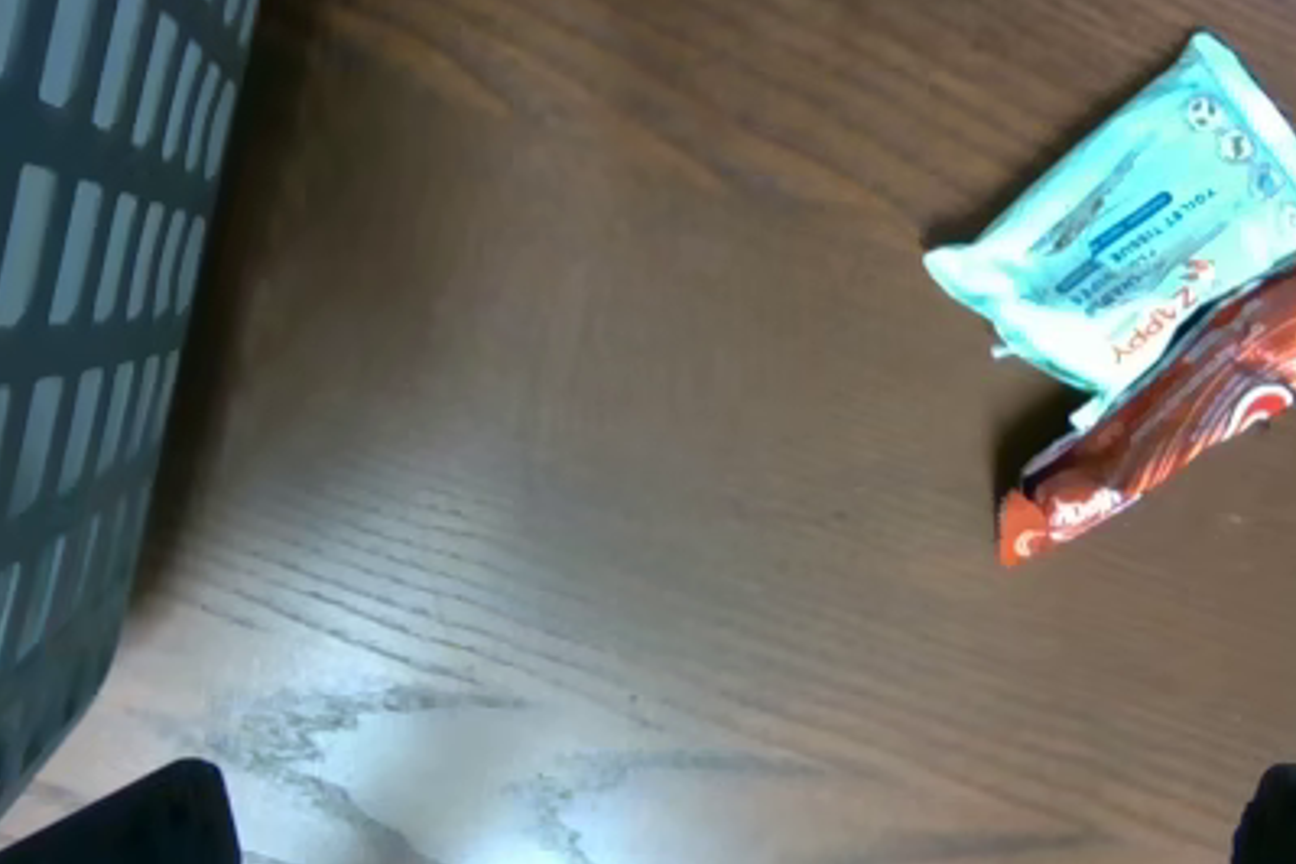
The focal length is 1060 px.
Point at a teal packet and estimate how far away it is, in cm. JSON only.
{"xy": [1187, 203], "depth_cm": 33.8}
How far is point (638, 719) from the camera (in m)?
0.362
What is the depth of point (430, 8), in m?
0.324
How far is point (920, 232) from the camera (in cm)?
35.6
